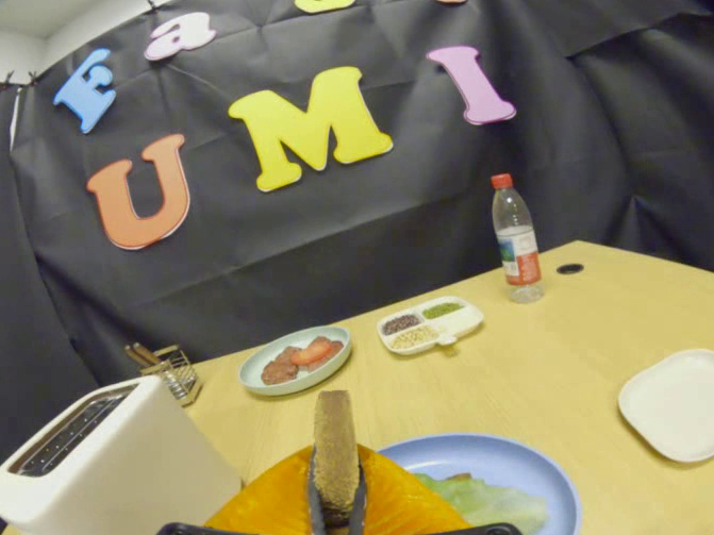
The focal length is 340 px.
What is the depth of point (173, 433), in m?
0.224
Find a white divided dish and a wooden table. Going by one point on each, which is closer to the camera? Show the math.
White divided dish: at (430, 323), depth ≈ 55.4 cm
Wooden table: at (596, 332), depth ≈ 36.2 cm
Compare the depths: 36.2 < 55.4
Answer: wooden table
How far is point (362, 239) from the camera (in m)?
0.834
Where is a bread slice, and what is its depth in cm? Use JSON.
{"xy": [334, 449], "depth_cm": 11.5}
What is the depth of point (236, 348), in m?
0.881
